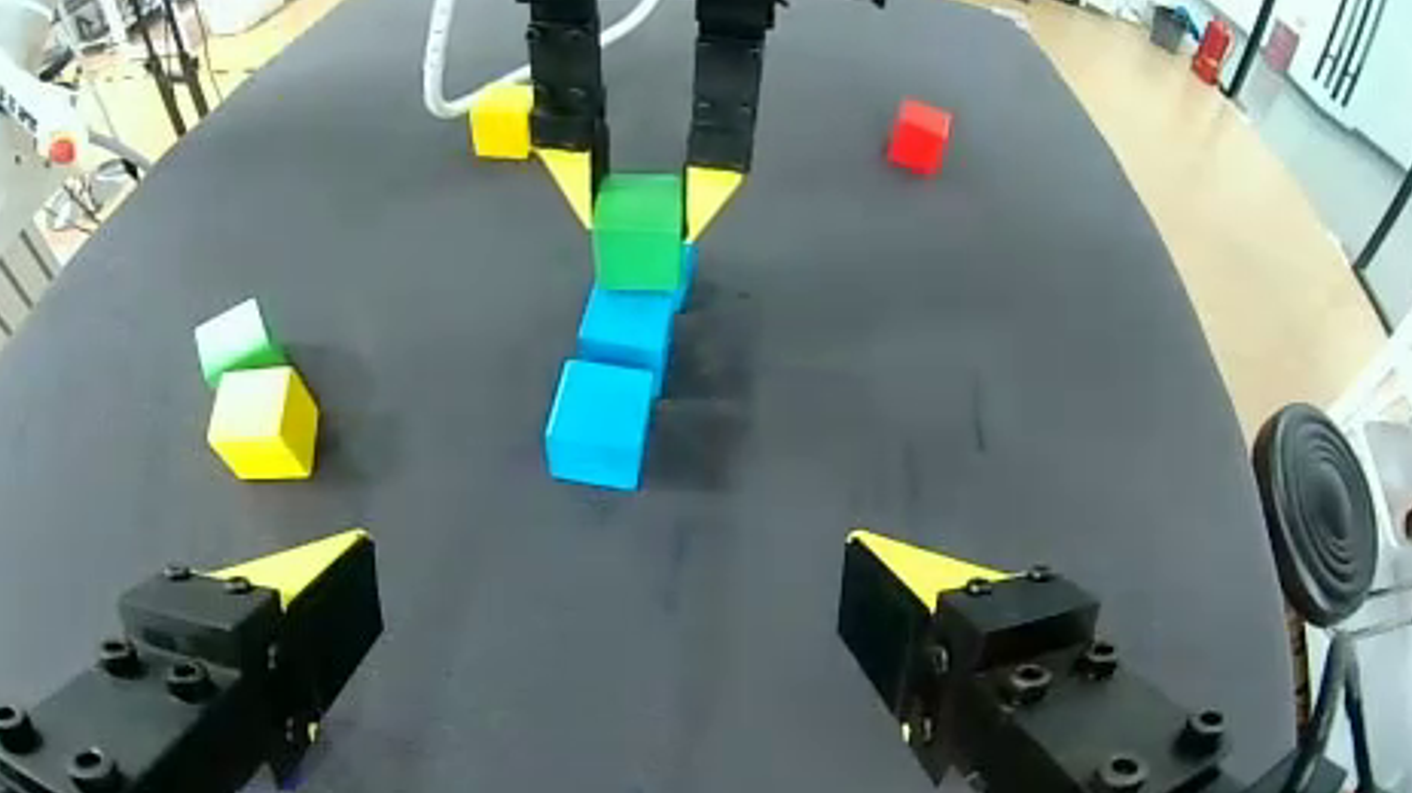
If the arm picks up objects in order from the right of the image to the left, which does it grab first, the yellow cube at (263, 428) or the end blue cube at (602, 407)? The end blue cube.
Suppose the green cube at (635, 208) is to be moved into the yellow cube at (263, 428)'s column of the photo. Is the needed shift toward the right? No.
